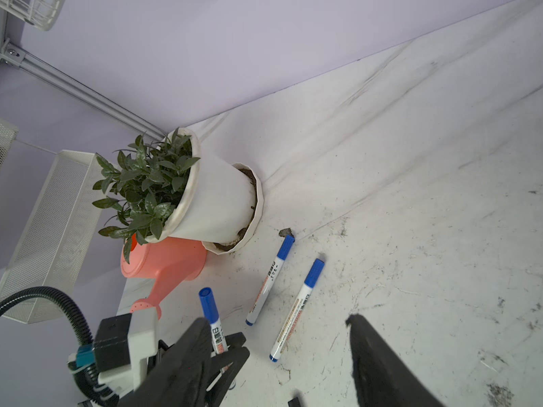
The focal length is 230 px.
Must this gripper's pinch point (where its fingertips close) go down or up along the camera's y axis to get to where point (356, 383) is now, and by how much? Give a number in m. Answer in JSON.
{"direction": "down", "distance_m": 0.017}

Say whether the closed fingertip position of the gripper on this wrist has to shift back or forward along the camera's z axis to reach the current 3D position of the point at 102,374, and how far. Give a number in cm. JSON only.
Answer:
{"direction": "forward", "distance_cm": 10.3}

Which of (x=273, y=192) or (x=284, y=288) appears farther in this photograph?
(x=273, y=192)

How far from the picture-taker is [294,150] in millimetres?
388

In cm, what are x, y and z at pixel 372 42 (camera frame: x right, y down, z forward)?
(14.9, -22.2, 32.9)

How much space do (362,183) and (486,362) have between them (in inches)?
7.69

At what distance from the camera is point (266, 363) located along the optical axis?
0.318 m

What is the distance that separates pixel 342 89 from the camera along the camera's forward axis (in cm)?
35.9

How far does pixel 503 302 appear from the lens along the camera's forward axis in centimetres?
19.4

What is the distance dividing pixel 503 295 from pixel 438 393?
100mm

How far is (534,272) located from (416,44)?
281 mm

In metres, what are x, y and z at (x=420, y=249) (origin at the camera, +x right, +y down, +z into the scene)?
(0.160, 0.045, 0.241)

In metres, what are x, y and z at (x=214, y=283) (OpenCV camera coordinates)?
(-0.103, 0.136, 0.423)

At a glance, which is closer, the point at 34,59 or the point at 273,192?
the point at 273,192

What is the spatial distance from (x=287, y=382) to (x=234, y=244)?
0.206m

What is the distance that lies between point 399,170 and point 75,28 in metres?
0.605

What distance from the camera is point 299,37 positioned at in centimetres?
34.6

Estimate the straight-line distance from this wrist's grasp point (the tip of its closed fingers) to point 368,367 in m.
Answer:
0.035

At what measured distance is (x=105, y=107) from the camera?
63.3 cm

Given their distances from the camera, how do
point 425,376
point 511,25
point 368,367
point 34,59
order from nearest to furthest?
point 368,367 < point 425,376 < point 511,25 < point 34,59

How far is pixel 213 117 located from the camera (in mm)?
589

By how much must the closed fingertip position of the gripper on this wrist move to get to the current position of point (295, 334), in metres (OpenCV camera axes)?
(0.029, 0.112, 0.207)

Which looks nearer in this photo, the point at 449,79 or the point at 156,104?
the point at 449,79

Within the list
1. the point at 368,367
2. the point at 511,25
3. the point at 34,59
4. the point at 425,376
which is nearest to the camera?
the point at 368,367

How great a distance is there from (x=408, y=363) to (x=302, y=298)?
124 millimetres

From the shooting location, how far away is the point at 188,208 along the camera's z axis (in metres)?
0.301

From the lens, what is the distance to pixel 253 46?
379mm
